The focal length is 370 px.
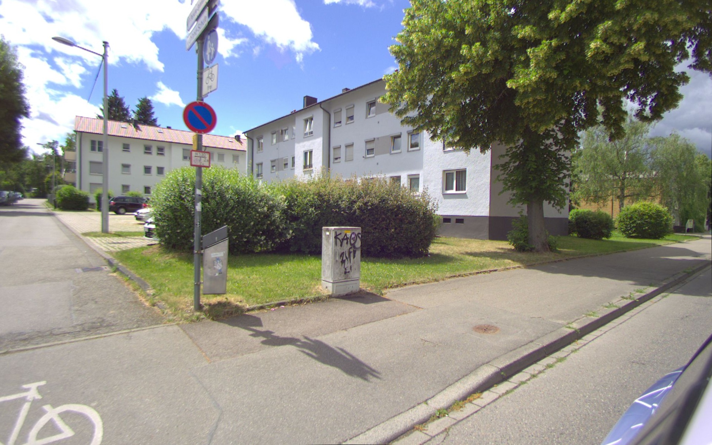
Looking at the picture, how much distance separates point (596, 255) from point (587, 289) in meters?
7.60

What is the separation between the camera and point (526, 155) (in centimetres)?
1306

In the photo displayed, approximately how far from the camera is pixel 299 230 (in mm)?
9654

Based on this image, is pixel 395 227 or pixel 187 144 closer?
pixel 395 227

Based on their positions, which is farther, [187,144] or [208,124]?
[187,144]

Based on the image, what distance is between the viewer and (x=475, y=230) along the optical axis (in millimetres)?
18089

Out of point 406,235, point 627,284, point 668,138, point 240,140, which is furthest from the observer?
point 240,140

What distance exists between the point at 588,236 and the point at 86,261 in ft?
79.1

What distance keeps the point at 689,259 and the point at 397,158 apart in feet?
47.2

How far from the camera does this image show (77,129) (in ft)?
144

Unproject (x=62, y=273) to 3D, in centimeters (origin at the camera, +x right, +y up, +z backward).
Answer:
(-541, -100, -691)

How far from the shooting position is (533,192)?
44.0 feet

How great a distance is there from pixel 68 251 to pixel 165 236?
340 cm

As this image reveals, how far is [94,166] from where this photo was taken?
4535 centimetres

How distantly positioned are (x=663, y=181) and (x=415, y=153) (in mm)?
30144

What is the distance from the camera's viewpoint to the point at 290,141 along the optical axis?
109 ft

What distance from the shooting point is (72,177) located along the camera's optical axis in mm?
47336

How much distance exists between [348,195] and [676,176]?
43213 mm

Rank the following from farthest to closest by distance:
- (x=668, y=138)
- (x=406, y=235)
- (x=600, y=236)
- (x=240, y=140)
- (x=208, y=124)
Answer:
(x=240, y=140) → (x=668, y=138) → (x=600, y=236) → (x=406, y=235) → (x=208, y=124)

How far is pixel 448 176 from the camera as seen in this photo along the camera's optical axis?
19.8 meters

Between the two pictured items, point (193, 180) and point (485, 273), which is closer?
point (193, 180)

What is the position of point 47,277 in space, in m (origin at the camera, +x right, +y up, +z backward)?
(-5.34, -1.00, -6.47)

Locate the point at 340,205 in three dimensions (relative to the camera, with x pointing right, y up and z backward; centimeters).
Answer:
(-30, 33, -979)
